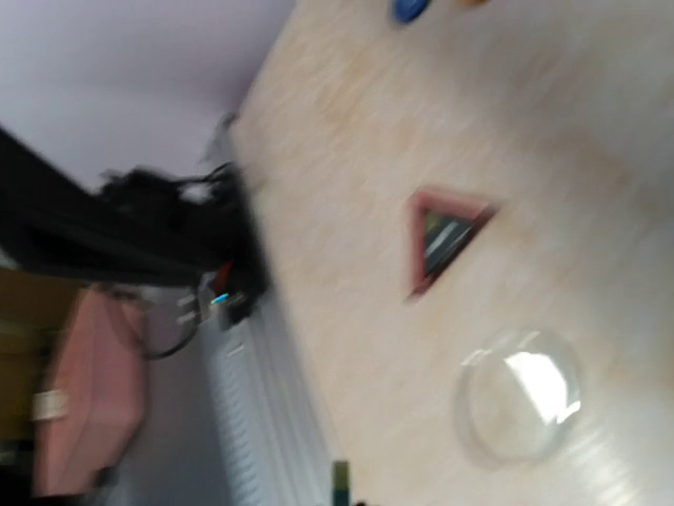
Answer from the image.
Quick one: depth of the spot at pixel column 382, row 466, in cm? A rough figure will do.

30 cm

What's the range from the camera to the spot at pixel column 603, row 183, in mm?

226 mm

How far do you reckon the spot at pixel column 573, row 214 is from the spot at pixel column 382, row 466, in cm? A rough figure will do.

18 cm

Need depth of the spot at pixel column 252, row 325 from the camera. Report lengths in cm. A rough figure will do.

48 cm

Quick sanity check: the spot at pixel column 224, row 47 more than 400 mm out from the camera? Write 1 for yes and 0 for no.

1

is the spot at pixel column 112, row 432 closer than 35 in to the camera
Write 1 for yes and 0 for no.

1

